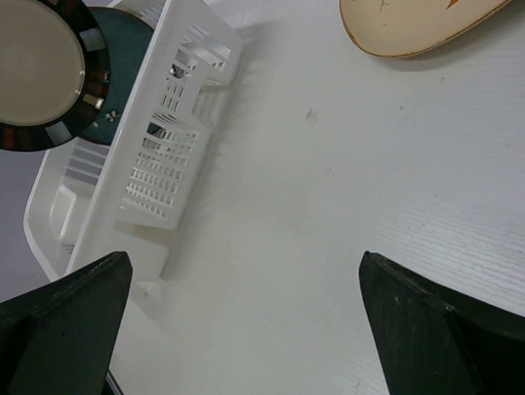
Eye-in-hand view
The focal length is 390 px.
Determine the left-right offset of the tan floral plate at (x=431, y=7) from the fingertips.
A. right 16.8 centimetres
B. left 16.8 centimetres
A
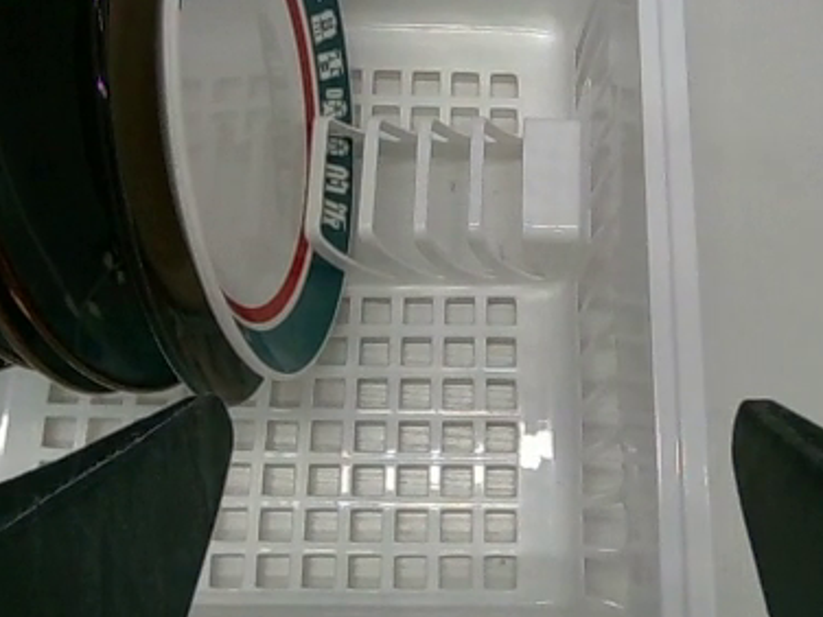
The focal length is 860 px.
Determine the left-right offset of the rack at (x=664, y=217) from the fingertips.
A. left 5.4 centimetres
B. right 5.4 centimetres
B
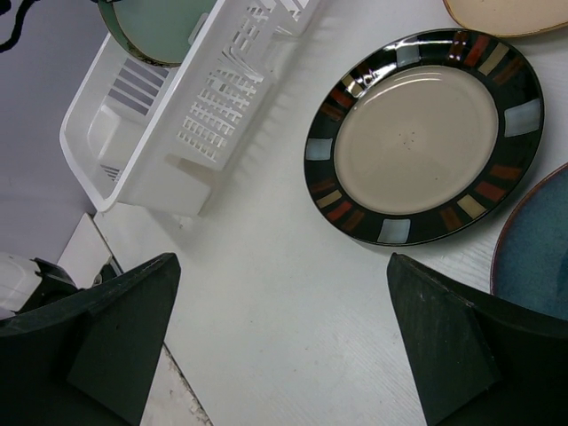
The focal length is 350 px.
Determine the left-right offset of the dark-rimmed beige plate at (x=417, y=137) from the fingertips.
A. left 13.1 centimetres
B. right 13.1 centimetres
B
